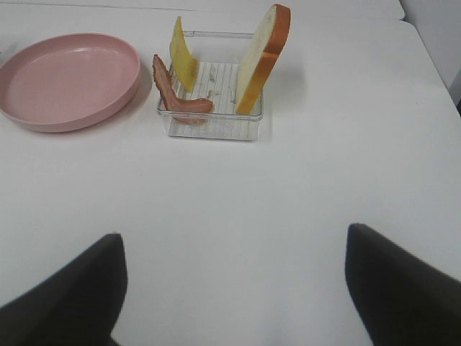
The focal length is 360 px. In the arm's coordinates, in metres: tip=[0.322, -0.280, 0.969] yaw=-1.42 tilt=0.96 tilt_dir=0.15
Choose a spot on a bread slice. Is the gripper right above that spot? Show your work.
Bread slice: pixel (269, 37)
Going straight down, the gripper lands: below the image
Error right in the image ≈ 0.052 m
Error up in the image ≈ 0.314 m
Image right, in the arm's axes = (cos(yaw), sin(yaw)) = (cos(-1.42), sin(-1.42)) = (0.150, -0.989)
Image up, in the arm's axes = (-sin(yaw), cos(yaw)) = (0.989, 0.150)
Move = error right * image right + error up * image up = 0.052 * (0.150, -0.989) + 0.314 * (0.989, 0.150) = (0.318, -0.004) m
New position = tip + move = (0.322, -0.280) + (0.318, -0.004) = (0.640, -0.284) m
Distance to move = sqrt(0.318^2 + (-0.004)^2) = 0.318 m
Lined up (within 0.02 m)? 0.318 >= 0.02, so no
